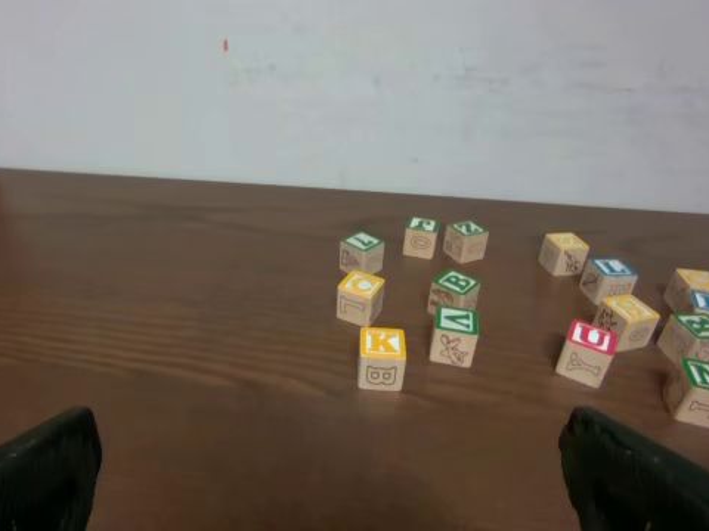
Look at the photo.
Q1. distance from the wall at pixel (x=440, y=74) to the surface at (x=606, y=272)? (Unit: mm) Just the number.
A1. 281

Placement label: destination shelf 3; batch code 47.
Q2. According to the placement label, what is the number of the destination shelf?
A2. The destination shelf is number 3.

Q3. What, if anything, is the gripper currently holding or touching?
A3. The gripper is not holding anything, as its two fingers are apart with no object between them.

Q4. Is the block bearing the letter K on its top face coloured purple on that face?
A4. No, the top face of the block bearing the letter K is yellow-orange.

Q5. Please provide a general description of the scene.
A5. A number of wooden alphabet blocks with coloured top faces are spread across a dark brown wooden surface, mostly toward the centre and right. A pale, lightly marked wall or panel stands behind the surface. Two dark gripper fingers are visible at the lower left and lower right edges.

